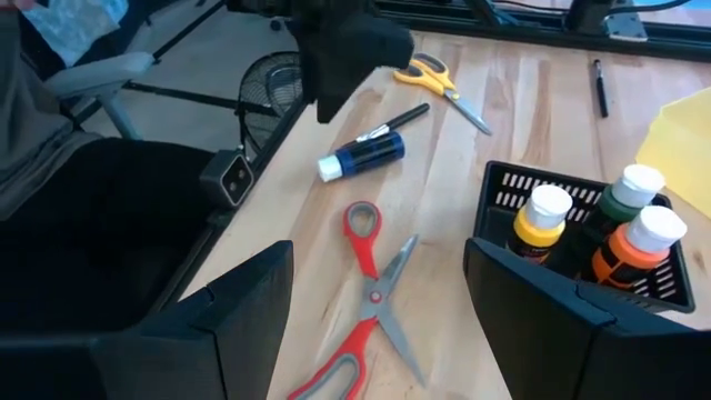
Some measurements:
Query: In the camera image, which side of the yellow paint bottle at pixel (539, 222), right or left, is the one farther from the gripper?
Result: right
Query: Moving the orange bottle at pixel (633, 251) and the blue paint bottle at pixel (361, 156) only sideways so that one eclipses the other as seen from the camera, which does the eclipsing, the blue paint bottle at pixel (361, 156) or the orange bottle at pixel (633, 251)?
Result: the orange bottle
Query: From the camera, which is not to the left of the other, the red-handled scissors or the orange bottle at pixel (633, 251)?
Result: the orange bottle
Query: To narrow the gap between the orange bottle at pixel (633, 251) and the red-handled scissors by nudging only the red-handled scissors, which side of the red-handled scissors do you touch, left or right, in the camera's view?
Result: left
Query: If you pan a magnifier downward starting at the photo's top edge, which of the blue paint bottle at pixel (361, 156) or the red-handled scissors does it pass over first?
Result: the blue paint bottle
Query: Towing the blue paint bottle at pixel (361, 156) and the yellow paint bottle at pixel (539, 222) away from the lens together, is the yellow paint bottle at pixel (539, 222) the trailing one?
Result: yes
